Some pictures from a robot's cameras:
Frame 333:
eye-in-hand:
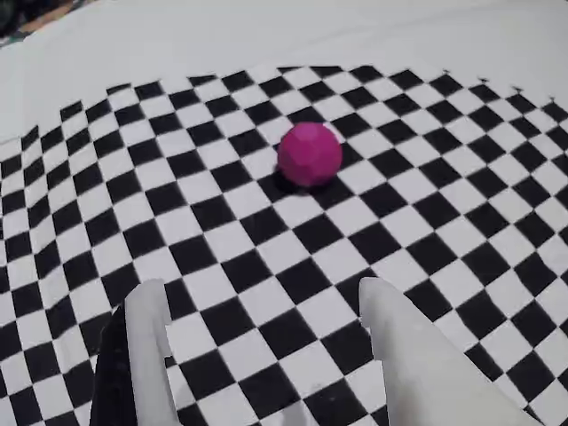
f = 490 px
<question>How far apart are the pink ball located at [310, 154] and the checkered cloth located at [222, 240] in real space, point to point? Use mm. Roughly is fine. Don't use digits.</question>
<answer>Sixty-one millimetres.</answer>
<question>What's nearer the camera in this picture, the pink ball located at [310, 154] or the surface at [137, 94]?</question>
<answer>The pink ball located at [310, 154].</answer>
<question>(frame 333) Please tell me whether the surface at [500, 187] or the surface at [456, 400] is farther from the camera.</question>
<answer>The surface at [500, 187].</answer>
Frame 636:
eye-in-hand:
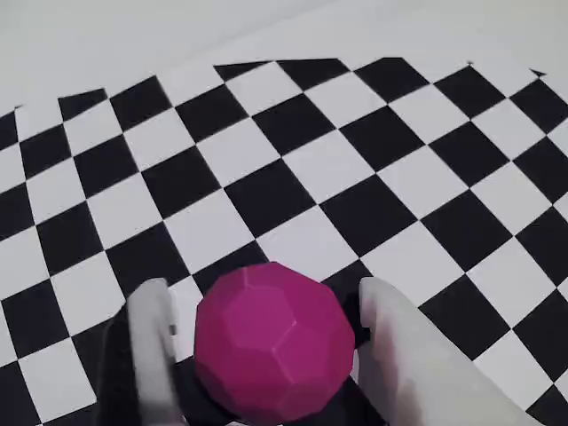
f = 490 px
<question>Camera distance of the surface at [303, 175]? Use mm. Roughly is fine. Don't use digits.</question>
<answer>One hundred forty-two millimetres.</answer>
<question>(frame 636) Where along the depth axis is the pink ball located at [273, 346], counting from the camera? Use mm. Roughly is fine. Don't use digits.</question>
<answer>Eighty-two millimetres.</answer>
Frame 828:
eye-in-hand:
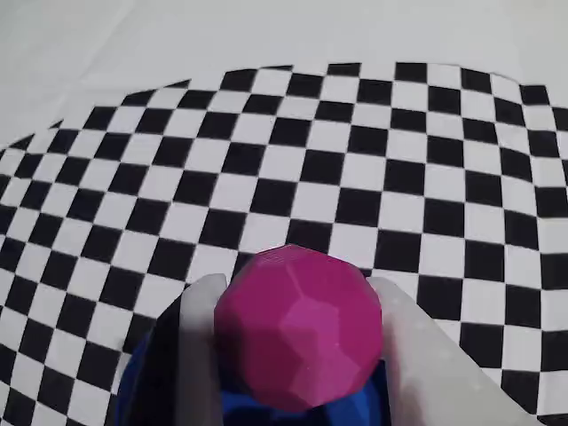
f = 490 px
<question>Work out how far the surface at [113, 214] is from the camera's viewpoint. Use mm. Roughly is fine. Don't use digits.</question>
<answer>Two hundred thirty millimetres.</answer>
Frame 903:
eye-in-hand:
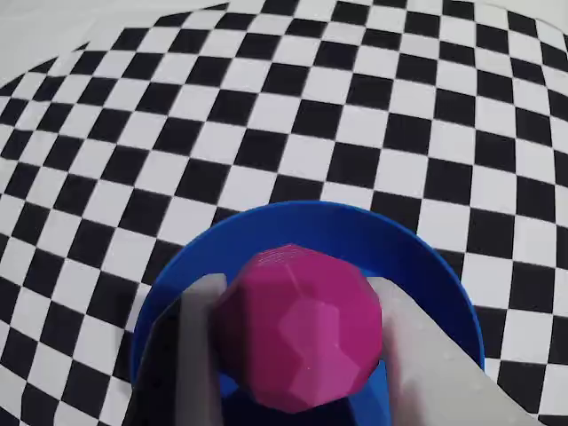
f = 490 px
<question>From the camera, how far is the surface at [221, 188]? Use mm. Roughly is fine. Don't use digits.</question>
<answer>Two hundred millimetres.</answer>
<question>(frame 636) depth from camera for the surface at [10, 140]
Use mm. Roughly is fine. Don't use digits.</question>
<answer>One hundred forty-seven millimetres.</answer>
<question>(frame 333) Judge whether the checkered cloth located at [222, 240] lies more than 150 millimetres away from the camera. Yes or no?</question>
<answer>Yes.</answer>
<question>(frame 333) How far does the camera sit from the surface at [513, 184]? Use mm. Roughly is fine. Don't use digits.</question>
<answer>Two hundred sixty-two millimetres.</answer>
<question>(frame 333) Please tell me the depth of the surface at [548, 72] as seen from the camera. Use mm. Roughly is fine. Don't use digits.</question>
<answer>Three hundred thirty-nine millimetres.</answer>
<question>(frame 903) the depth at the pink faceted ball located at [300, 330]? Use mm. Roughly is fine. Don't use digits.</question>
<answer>Seventy-eight millimetres.</answer>
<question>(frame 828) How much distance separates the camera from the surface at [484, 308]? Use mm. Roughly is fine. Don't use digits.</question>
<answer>One hundred ninety-six millimetres.</answer>
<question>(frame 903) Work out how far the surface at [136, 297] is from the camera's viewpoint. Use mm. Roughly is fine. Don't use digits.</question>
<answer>One hundred seventy-seven millimetres.</answer>
